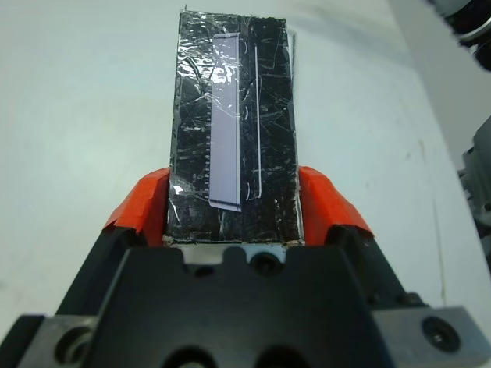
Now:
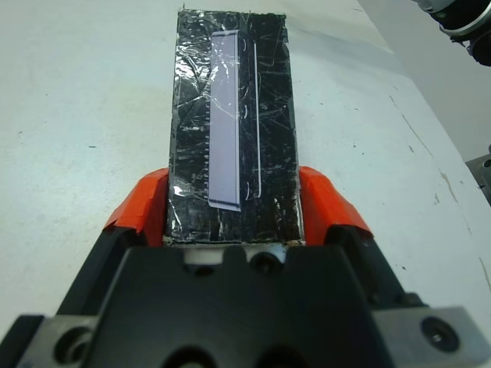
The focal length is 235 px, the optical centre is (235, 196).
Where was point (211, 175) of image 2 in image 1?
moved
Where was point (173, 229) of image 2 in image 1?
moved
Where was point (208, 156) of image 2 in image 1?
moved
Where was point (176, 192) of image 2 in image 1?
moved
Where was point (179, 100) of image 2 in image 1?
moved
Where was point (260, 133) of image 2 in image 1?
moved
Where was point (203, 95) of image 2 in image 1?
moved
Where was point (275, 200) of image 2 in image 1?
moved
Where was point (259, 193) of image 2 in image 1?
moved
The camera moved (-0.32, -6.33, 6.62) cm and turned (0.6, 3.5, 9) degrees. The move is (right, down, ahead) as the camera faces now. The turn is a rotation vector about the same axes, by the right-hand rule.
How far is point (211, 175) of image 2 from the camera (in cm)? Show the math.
Match in image 1: it moved, so can't triangulate
Estimated depth ≈ 11.0 cm
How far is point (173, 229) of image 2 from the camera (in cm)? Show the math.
Match in image 1: it moved, so can't triangulate
Estimated depth ≈ 10.1 cm
